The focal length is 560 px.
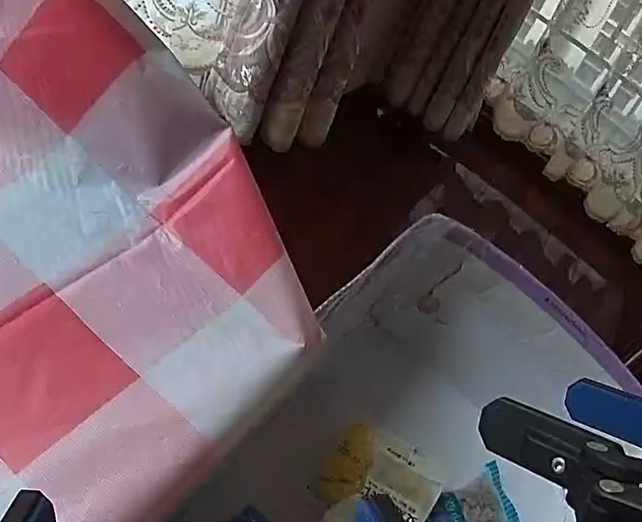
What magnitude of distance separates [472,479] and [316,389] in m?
0.133

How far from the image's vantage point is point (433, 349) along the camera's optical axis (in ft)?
1.411

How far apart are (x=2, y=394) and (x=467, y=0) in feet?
4.966

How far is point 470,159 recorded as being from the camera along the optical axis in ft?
5.956

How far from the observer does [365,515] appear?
4.15 inches

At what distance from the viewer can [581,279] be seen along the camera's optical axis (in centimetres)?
175.6

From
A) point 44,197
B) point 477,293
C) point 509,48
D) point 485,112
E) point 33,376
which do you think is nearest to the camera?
point 33,376

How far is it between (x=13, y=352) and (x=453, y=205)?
5.332 ft

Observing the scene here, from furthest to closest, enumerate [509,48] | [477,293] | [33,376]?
[509,48] > [477,293] > [33,376]

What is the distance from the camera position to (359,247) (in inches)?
52.99

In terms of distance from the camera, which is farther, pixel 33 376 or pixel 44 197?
pixel 44 197

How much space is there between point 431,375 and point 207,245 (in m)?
0.261

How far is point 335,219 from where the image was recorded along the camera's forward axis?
1374mm

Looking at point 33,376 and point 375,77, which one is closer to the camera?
point 33,376

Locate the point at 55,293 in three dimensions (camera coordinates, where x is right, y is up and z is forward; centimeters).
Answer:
(-9.9, -1.0, 19.3)

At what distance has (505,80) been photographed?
160.7cm

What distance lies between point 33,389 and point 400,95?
5.219ft

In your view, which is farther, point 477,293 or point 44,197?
point 477,293

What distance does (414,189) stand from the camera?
164.0 centimetres

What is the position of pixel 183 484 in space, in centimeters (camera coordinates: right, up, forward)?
(-4.4, -7.3, 16.8)

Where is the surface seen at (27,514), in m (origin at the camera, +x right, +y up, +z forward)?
(-0.053, -0.046, 0.084)

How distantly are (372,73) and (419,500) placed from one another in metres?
1.472

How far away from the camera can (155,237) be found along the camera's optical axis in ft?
0.747
